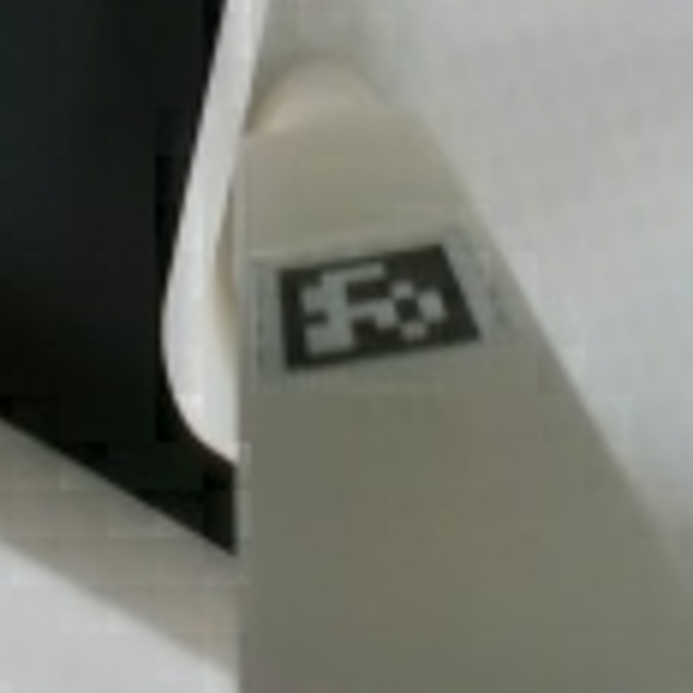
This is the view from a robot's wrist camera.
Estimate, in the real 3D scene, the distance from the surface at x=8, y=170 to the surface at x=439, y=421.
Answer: approx. 13 cm
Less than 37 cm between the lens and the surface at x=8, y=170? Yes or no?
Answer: yes
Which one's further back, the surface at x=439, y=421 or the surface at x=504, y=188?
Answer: the surface at x=504, y=188
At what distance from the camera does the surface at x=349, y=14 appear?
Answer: approx. 19 cm
